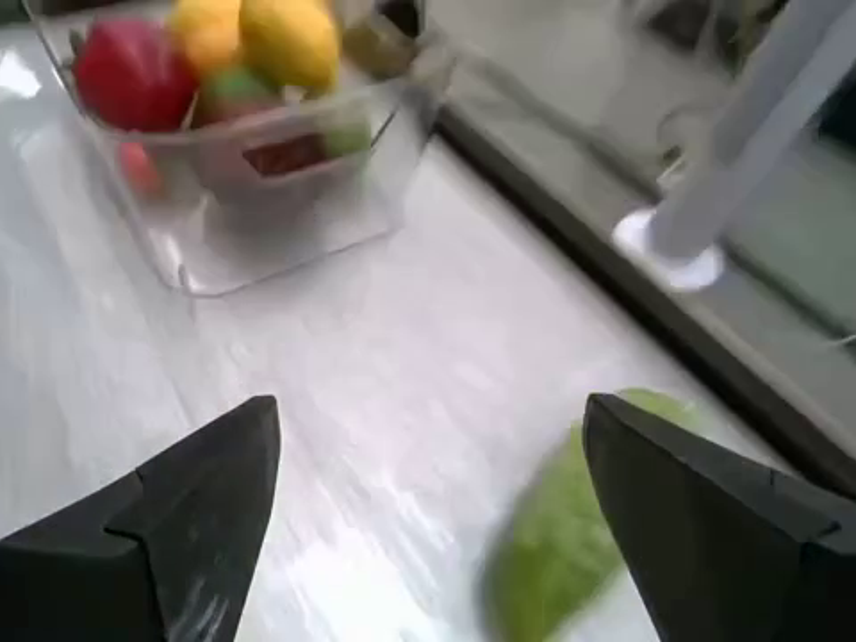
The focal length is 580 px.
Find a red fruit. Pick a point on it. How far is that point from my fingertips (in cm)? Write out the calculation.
Where the fingertips would meet: pixel (435, 423), depth ≈ 10.9 cm
Red fruit: pixel (134, 81), depth ≈ 33.0 cm
Forward = object depth - fingertip depth = 33.0 - 10.9 = 22.1 cm
Right of the fingertips ≈ -15.2 cm
Down from the fingertips ≈ -16.0 cm
Distance = √(forward² + right² + down²) = √(22.1² + (-15.2)² + (-16.0)²) = 31.2 cm
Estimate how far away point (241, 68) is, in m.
0.354
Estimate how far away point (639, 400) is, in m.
0.263
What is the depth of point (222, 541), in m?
0.081
